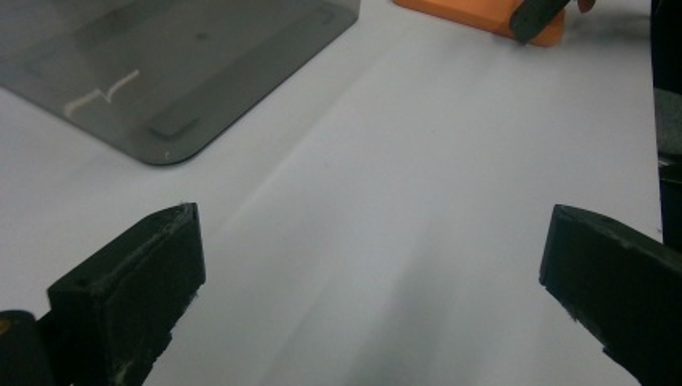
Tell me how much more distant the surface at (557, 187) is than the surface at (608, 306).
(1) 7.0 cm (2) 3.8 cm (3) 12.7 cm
(3) 12.7 cm
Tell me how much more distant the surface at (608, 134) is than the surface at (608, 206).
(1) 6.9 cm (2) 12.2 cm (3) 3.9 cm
(3) 3.9 cm
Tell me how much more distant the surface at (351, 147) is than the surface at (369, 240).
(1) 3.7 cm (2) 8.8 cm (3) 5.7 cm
(1) 3.7 cm
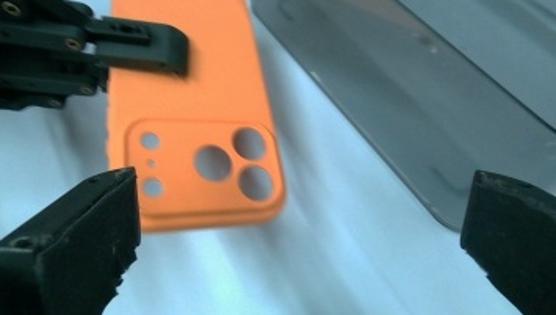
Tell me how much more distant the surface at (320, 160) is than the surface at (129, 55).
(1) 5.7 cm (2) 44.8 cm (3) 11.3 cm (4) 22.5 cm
(1) 5.7 cm
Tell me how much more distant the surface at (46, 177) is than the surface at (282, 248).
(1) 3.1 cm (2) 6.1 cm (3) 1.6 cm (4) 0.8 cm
(1) 3.1 cm
